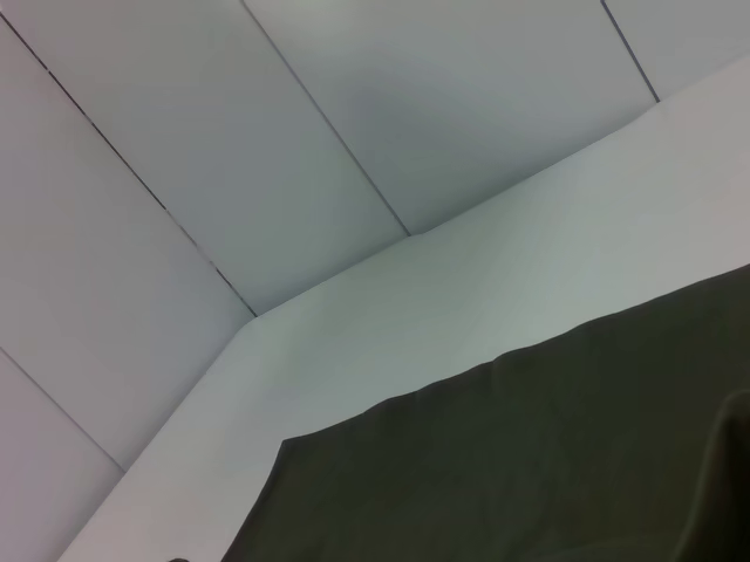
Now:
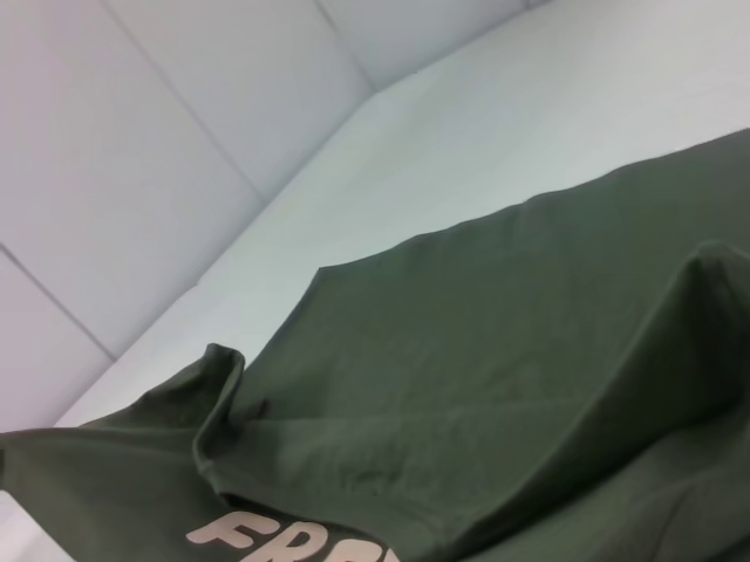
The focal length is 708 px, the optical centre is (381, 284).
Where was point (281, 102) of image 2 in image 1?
[140, 345]
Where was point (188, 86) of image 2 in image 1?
[17, 345]
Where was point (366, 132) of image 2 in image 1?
[240, 379]
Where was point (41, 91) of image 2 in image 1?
out of view
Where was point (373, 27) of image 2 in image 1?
[244, 253]
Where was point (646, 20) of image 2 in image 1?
[543, 283]
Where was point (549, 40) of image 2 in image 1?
[436, 286]
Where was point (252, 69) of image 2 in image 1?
[102, 313]
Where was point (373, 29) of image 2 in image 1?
[244, 256]
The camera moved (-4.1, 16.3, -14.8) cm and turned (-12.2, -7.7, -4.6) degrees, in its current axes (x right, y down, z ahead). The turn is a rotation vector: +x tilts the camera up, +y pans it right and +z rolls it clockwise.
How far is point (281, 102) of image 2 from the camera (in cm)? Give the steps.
In image 1: (140, 345)
Lens distortion: small
Without the rotation = (140, 345) rotated by (12.2, 7.7, 4.6) degrees = (243, 179)
Parallax in y = 179 - 102 = 77 px
Pixels from centre = 179 - 284 = -105 px
Depth = (focal length × move down - pixels from centre × move ahead) / parallax = (708 × 16.3 - (-105) × (-14.8)) / 77 = (11540.4 - 1554) / 77 = 9986.4 / 77 = 129.7 cm
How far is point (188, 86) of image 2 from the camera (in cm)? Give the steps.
In image 1: (17, 345)
Lens distortion: small
Without the rotation = (17, 345) rotated by (12.2, 7.7, 4.6) degrees = (130, 170)
Parallax in y = 170 - 86 = 84 px
Pixels from centre = 170 - 284 = -114 px
Depth = (focal length × move down - pixels from centre × move ahead) / parallax = (708 × 16.3 - (-114) × (-14.8)) / 84 = (11540.4 - 1687.2) / 84 = 9853.2 / 84 = 117.3 cm
